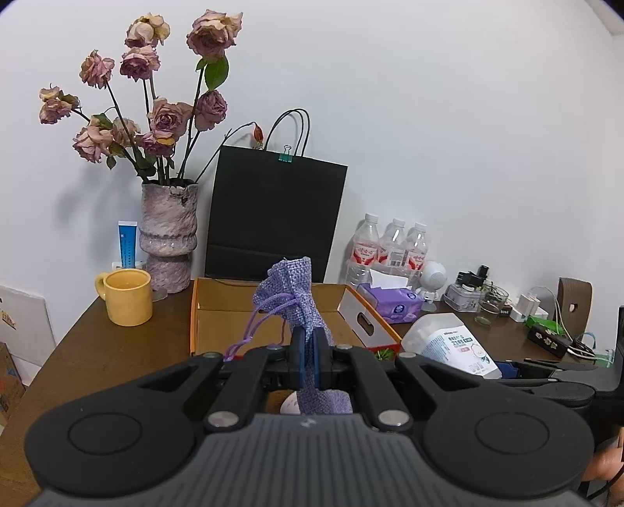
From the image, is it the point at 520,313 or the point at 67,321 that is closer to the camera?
the point at 67,321

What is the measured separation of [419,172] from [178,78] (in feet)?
2.13

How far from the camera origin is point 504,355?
1.909ft

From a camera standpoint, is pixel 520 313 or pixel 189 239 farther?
pixel 520 313

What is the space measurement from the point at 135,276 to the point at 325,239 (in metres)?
0.40

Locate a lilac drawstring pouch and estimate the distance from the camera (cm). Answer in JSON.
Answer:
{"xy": [291, 291], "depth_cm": 16.1}

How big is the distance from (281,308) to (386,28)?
764 mm

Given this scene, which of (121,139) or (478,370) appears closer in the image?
(478,370)

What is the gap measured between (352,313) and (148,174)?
0.51 m

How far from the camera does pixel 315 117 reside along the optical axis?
61.9 cm

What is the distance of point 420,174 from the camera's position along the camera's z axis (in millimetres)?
707

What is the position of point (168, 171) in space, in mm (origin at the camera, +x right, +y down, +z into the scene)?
(-270, -176, 491)

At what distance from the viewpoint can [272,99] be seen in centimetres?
58.9

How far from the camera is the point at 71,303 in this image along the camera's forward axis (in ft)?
2.18

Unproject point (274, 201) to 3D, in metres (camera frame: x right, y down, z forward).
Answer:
(-0.069, -0.122, 0.562)

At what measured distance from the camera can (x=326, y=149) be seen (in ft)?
2.14

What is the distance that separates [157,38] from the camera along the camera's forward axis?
1.092 ft

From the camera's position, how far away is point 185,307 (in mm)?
565
